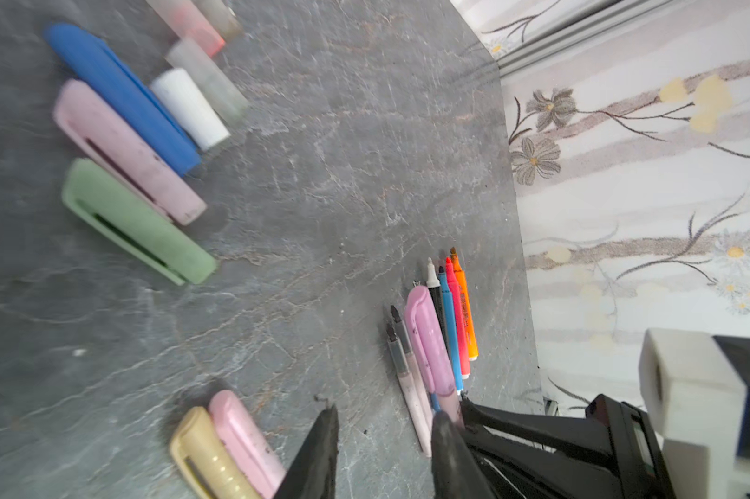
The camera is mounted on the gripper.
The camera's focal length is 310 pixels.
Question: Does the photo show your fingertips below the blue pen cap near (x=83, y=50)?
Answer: Yes

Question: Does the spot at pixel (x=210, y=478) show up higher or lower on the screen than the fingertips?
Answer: Lower

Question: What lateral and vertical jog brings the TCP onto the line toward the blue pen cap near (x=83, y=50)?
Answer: Left 108 mm, up 96 mm

